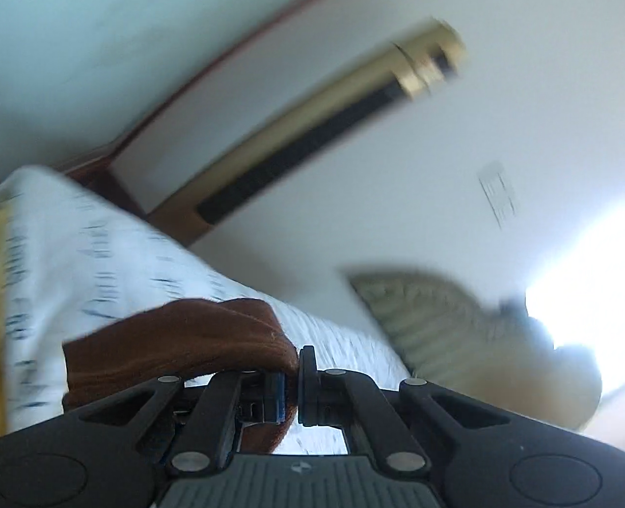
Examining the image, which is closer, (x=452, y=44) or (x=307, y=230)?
(x=452, y=44)

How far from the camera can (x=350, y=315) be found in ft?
3.804

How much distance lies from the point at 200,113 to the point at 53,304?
2.748 feet

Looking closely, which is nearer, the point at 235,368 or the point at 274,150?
the point at 235,368

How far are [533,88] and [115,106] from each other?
42.26 inches

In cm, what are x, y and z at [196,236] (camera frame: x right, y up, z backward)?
(-29.0, 4.5, -88.6)

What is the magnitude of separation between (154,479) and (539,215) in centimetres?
121.4

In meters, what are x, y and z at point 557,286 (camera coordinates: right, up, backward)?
(0.887, -0.105, -1.103)

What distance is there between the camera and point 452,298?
107.6 cm

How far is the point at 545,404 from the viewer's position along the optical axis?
1279 millimetres

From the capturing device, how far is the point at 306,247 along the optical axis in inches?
41.91

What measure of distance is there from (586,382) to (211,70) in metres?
1.869

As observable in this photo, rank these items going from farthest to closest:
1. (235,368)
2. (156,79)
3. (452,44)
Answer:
(156,79)
(452,44)
(235,368)

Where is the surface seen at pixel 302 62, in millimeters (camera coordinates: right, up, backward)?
(-21, 486, -842)

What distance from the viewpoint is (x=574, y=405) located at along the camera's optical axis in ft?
4.246

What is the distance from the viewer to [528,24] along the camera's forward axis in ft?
2.438

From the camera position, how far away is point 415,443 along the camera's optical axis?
6.4cm

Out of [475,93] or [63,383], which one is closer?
[63,383]

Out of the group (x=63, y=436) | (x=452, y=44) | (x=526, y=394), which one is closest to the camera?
(x=63, y=436)

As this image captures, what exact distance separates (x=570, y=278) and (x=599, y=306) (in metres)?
0.306

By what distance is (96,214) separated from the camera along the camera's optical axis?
0.846ft

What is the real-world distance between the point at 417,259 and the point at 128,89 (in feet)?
2.916

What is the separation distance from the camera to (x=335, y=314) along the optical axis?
1.160m
